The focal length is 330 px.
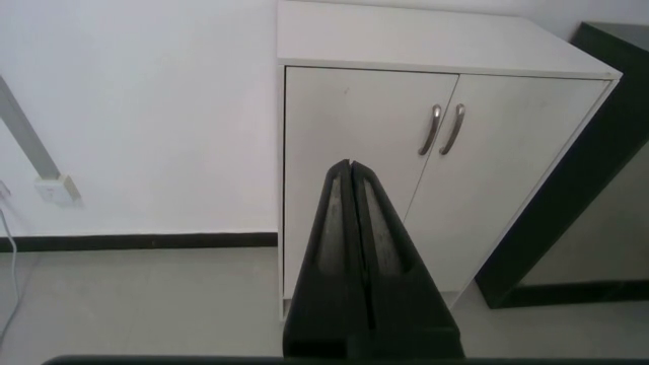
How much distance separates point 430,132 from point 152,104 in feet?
1.809

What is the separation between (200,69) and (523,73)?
21.58 inches

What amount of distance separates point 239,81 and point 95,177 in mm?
439

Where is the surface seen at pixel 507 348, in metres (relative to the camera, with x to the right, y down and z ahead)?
(0.495, 0.435, 0.881)

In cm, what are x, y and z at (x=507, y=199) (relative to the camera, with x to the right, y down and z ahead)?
(34.0, 2.4, 60.7)

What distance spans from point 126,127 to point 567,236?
3.220ft

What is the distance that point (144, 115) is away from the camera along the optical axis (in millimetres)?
694

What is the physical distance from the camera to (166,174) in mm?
804

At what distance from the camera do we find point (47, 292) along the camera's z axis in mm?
865

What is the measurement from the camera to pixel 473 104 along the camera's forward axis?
17.95 inches

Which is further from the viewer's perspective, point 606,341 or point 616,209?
point 606,341

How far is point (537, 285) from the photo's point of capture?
0.876 metres

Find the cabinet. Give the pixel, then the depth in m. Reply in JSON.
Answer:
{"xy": [436, 152], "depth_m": 0.506}

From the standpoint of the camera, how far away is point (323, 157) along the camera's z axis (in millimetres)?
478

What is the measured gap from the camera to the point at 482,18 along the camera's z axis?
1.954 ft

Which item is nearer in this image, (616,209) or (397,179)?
(397,179)

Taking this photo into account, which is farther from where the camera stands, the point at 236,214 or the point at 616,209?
the point at 236,214

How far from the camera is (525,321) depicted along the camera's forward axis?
0.935m
